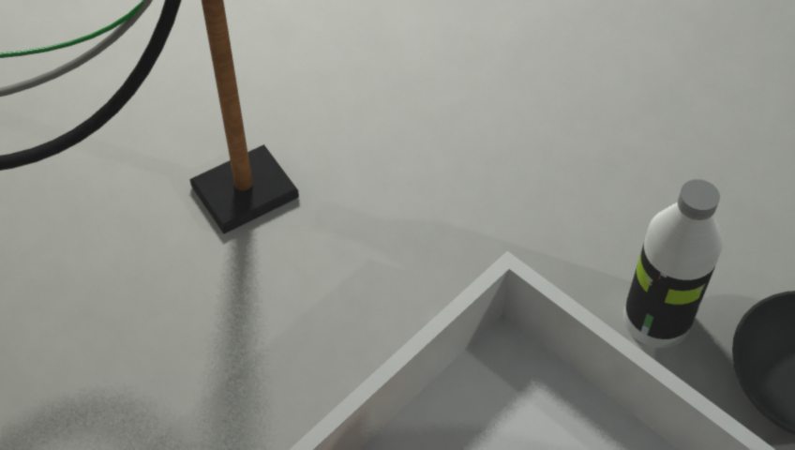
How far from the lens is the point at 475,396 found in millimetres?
982

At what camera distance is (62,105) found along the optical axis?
118.3 cm

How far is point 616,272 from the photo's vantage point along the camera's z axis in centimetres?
106.1

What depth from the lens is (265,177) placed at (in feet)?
3.633

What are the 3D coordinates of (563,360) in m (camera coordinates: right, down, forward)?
(0.145, 0.118, 1.001)

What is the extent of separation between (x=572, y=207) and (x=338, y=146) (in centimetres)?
23.9

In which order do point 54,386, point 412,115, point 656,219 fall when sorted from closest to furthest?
point 656,219, point 54,386, point 412,115

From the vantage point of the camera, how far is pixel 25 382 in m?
0.992

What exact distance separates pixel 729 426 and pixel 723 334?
5.96 inches

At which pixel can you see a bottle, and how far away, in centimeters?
[675, 267], 91.6 centimeters

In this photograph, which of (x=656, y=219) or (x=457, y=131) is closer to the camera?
(x=656, y=219)

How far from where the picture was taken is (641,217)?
109.9 centimetres

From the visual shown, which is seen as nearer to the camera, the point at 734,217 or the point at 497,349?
the point at 497,349

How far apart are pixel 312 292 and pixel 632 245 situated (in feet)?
0.992

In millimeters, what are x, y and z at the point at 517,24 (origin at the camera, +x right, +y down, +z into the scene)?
(130, -218, 1254)

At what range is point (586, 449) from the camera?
0.953m

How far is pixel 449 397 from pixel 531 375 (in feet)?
0.243

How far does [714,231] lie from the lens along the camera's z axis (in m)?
0.906
